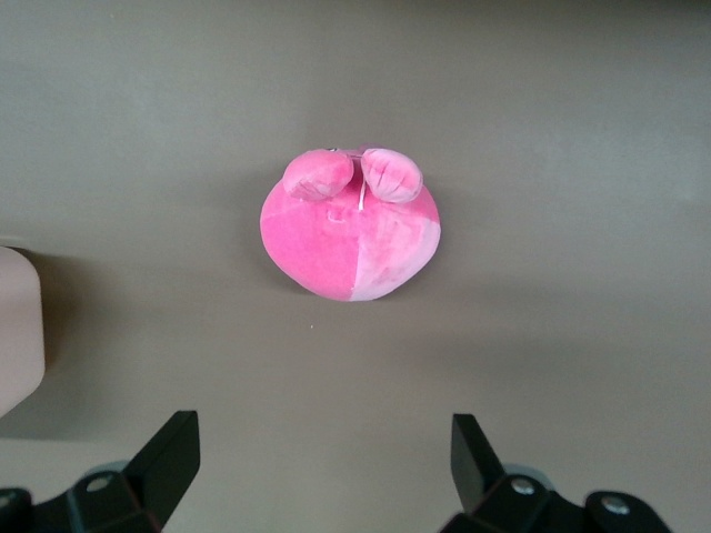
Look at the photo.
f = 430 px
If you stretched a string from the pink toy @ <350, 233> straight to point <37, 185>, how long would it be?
~397 mm
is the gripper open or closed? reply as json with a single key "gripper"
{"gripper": "open"}
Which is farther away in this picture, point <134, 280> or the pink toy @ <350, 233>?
Farther: point <134, 280>
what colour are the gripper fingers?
mostly black
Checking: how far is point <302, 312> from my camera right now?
Point <302, 312> sits about 540 mm away.
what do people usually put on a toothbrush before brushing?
toothpaste
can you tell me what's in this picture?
a soft plush toy sits on a plain grey surface, with two black gripper fingers at the bottom and part of a pale rounded object at the left edge.
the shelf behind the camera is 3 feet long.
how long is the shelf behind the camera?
the shelf is 3 feet long.
